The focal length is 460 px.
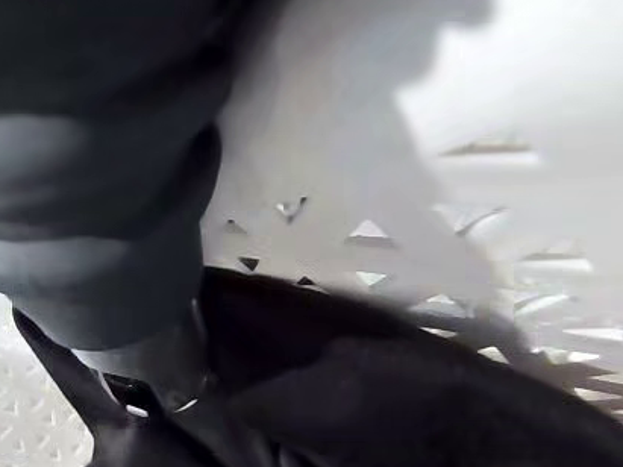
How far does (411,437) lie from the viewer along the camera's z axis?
0.091 meters

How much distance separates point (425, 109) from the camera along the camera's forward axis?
61mm

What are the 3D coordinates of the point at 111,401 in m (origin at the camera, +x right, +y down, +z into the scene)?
(-0.048, 0.040, 0.100)

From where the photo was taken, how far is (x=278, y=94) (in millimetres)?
65

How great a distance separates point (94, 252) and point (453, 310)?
6.4cm

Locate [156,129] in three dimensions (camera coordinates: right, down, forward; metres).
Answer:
(-0.018, -0.012, 0.055)

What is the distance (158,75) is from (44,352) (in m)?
0.079

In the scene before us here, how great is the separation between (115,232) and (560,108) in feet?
0.181

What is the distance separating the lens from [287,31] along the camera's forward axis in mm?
57

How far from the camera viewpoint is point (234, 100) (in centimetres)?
6.7

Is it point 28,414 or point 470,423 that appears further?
point 28,414

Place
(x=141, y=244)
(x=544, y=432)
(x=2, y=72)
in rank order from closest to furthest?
1. (x=2, y=72)
2. (x=141, y=244)
3. (x=544, y=432)

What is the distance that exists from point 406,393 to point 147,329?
52mm

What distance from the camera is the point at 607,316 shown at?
3.23 inches

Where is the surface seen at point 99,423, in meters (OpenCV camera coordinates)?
(-0.055, 0.049, 0.108)

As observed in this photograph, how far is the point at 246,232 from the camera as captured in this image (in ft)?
0.282

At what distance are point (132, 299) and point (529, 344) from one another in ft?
0.247

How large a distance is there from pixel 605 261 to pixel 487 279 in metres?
0.016

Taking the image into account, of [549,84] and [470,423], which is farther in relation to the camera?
[470,423]

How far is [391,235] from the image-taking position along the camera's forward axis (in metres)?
0.079

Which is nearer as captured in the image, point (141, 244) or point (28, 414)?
point (141, 244)

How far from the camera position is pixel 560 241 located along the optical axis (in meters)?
0.072

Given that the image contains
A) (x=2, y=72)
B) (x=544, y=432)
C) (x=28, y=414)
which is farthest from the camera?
(x=28, y=414)
